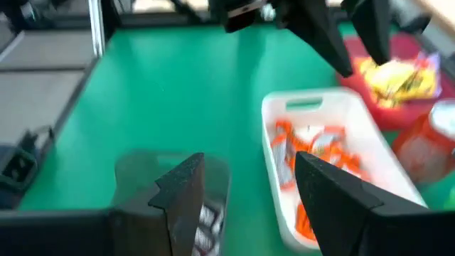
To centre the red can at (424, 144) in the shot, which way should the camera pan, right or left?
right
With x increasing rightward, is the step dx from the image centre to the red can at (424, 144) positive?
yes
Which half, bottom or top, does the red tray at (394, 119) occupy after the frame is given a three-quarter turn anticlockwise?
bottom
